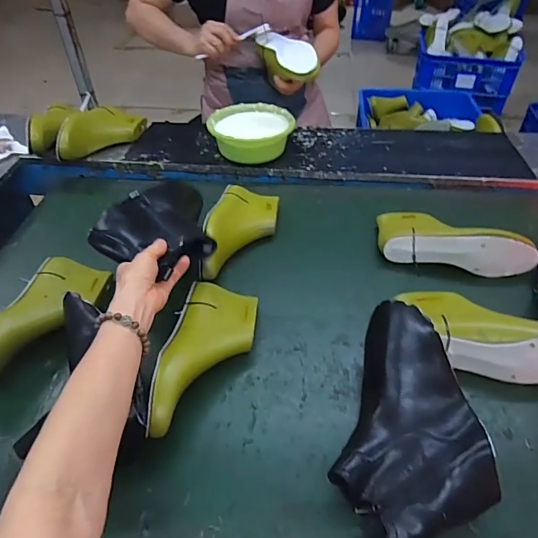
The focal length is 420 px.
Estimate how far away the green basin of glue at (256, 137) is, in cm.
97.4
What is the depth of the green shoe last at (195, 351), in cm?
58.8
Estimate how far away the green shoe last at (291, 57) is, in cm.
95.7
